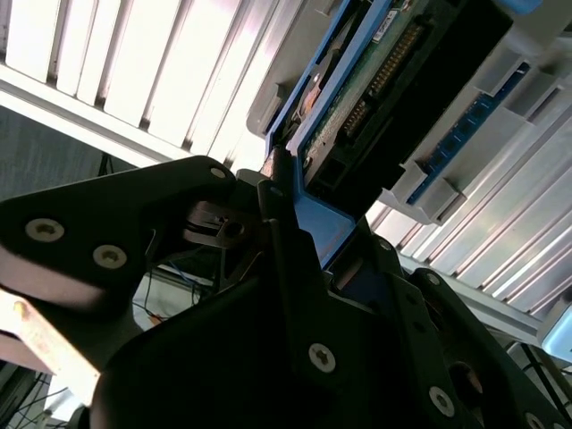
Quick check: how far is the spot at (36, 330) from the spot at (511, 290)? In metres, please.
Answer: 0.462 meters.
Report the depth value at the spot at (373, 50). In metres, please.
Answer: 0.124 meters.
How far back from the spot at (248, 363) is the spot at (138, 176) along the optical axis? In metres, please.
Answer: 0.028 meters.
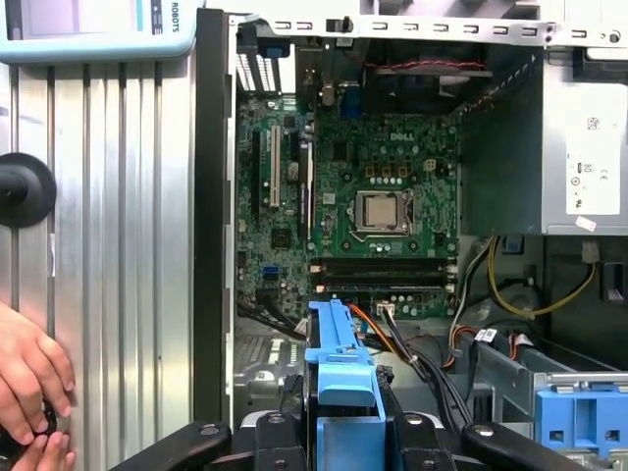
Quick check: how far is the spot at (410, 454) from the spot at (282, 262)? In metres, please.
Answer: 0.335 meters.
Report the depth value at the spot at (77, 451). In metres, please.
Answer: 0.438 meters.
